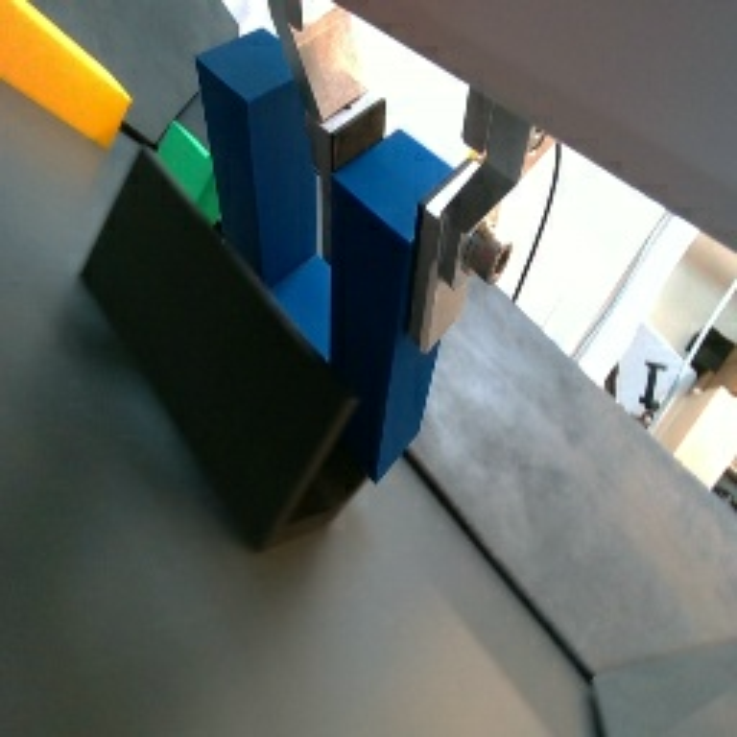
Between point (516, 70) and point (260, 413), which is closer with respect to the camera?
point (516, 70)

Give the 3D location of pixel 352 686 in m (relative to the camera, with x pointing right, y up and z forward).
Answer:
(-0.002, -0.070, 0.133)

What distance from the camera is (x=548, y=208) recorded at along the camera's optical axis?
0.515m

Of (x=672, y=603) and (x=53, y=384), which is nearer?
(x=53, y=384)

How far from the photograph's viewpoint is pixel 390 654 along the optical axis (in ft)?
0.522

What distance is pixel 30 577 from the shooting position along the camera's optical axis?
87mm

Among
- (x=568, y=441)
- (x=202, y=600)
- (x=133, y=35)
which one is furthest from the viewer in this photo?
(x=133, y=35)

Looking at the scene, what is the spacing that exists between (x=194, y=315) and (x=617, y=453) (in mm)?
385

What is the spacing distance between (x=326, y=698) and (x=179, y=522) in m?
0.055

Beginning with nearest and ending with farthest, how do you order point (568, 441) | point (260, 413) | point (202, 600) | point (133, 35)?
1. point (202, 600)
2. point (260, 413)
3. point (568, 441)
4. point (133, 35)

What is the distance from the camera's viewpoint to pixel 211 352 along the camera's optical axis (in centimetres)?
15.6

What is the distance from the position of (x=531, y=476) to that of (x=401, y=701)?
0.263m

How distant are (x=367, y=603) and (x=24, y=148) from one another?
24.5cm

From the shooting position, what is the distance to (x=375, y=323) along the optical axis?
0.138m

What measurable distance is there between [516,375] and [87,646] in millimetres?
394

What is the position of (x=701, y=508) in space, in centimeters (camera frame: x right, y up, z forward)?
(29.9, -9.0, 39.1)

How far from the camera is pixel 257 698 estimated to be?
106 mm

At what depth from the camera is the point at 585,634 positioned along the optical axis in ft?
1.051

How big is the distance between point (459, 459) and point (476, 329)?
0.117 meters

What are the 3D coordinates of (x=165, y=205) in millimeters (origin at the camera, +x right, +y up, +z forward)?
(-73, 47, 169)

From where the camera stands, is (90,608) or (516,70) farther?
(90,608)

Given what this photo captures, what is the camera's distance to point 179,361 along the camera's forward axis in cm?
16.1

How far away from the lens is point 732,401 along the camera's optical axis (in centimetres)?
309.5
